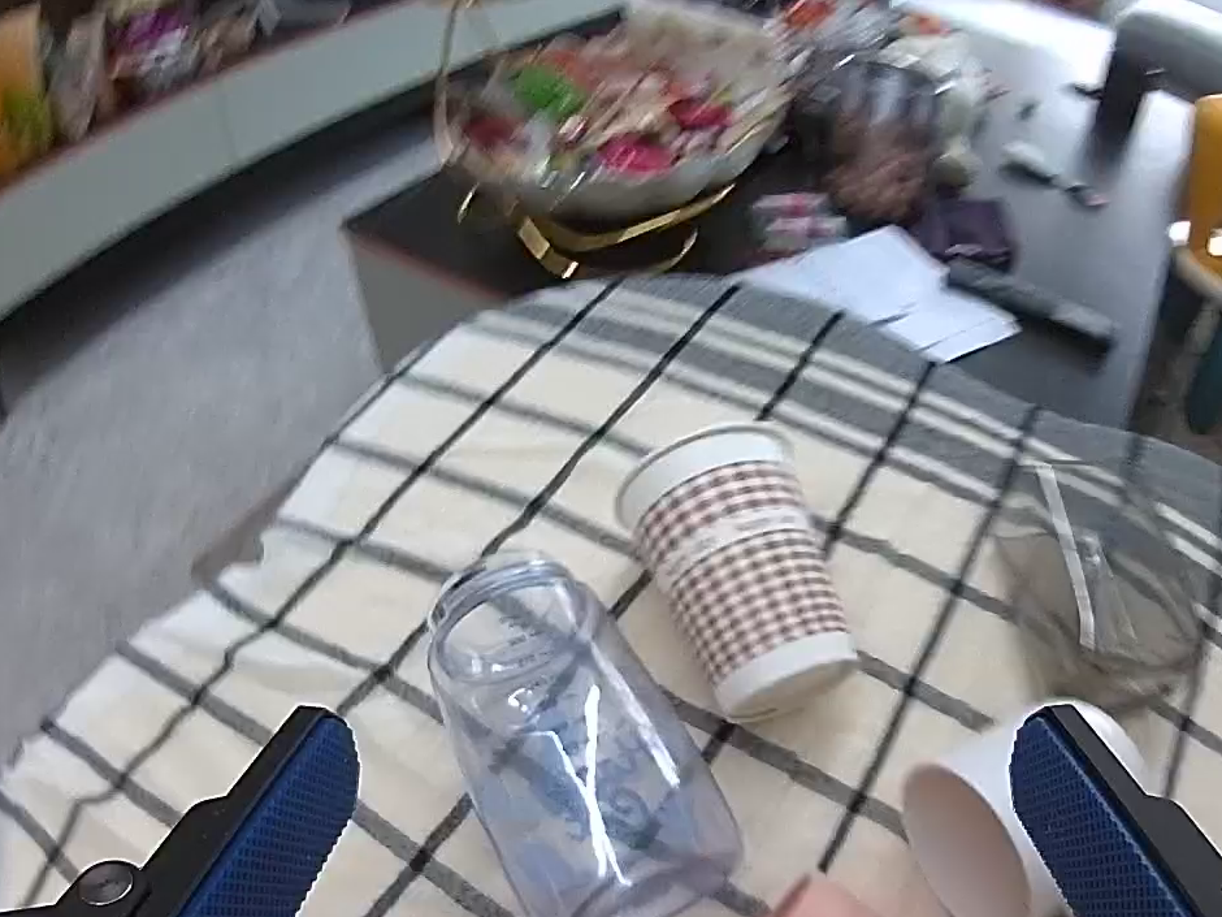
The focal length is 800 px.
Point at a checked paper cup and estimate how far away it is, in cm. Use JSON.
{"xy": [716, 510], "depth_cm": 27.8}
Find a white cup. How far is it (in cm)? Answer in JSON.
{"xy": [969, 839], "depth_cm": 21.5}
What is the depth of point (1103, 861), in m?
0.08
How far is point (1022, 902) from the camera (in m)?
0.19
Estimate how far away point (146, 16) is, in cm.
114.0
